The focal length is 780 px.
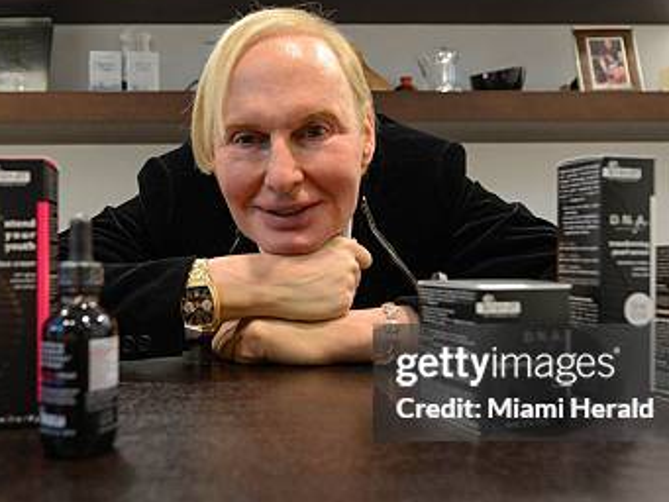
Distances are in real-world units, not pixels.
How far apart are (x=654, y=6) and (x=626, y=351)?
2.37 meters

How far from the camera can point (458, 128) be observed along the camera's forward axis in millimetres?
2564

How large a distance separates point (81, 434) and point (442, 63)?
2.26 metres

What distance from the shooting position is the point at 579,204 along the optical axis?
80 centimetres

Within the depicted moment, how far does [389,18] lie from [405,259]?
1.26 m

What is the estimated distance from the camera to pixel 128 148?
2719 millimetres

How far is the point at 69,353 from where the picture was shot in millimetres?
592

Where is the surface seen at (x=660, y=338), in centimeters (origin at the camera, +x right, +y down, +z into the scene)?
(32, 9, 80)

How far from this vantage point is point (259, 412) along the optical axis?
776 millimetres

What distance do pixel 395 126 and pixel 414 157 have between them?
0.51ft

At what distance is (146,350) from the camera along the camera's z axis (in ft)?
3.78

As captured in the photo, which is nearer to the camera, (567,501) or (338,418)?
(567,501)

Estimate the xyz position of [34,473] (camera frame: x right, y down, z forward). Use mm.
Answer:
(-216, 161, 547)

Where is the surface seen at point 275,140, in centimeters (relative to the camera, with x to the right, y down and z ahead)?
(-10, -18, 127)

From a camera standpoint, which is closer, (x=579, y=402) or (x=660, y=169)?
(x=579, y=402)

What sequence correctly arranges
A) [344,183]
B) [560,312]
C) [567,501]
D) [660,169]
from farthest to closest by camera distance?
[660,169]
[344,183]
[560,312]
[567,501]

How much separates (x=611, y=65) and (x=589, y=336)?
2255 mm

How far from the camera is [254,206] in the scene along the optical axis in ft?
4.39

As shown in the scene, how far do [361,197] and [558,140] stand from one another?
1.30 meters

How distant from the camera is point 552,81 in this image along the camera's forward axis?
2.85 m

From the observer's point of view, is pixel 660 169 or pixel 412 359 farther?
pixel 660 169

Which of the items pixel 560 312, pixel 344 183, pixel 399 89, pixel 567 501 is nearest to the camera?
pixel 567 501

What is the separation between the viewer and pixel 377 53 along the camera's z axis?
2.80m
